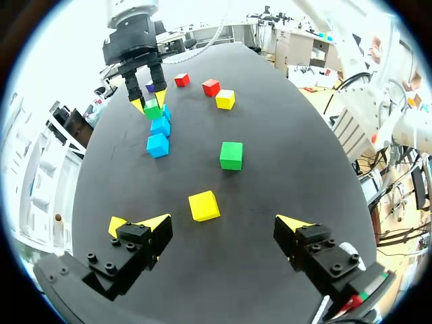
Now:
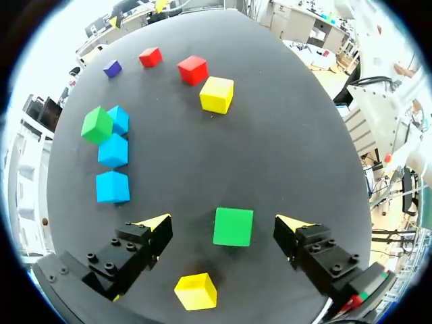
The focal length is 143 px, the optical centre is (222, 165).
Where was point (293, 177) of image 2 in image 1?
[272, 138]
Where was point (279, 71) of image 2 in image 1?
[266, 85]
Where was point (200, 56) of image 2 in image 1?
[214, 79]
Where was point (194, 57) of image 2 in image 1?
[212, 79]
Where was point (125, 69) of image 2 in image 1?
hidden
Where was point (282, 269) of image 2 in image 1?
[272, 198]
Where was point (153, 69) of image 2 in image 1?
[184, 87]
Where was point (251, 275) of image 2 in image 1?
[247, 200]
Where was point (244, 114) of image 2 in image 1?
[241, 109]
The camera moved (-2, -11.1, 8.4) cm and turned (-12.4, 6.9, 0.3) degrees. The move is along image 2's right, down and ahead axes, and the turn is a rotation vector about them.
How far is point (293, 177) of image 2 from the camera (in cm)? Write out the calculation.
Match in image 1: (272, 138)
Lens distortion: too large to triangulate
Estimated depth ≈ 14.3 cm
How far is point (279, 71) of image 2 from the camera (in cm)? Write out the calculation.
Match in image 1: (266, 85)
Lens distortion: too large to triangulate
Estimated depth ≈ 19.0 cm
